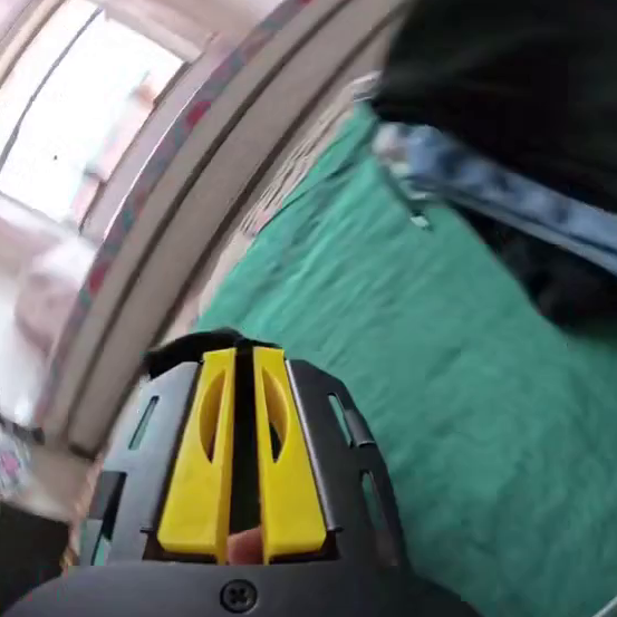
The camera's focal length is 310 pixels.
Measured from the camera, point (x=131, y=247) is 1649 millimetres away.
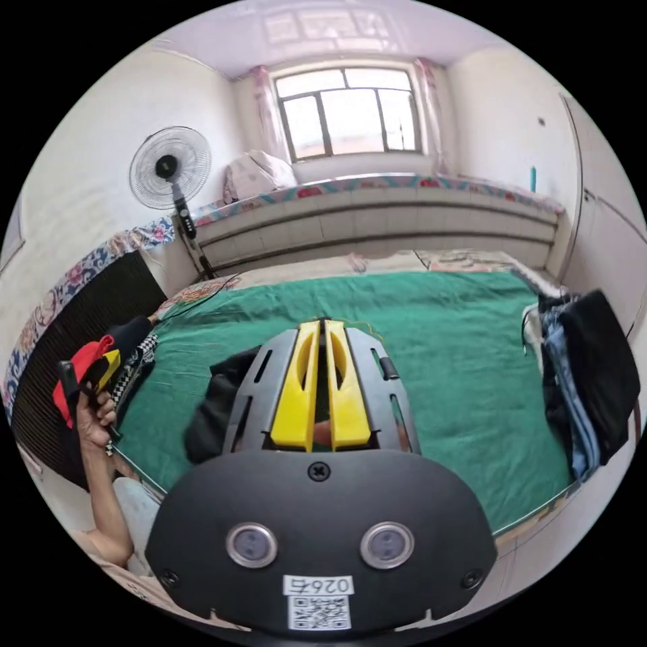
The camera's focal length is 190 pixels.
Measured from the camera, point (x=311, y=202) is 1423 millimetres away.
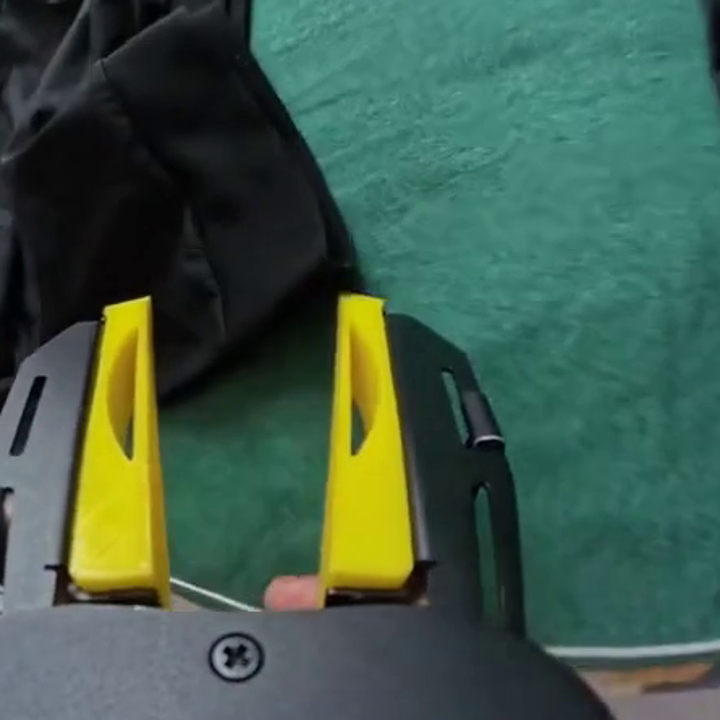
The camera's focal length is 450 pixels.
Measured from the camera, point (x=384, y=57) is 254 millimetres away.
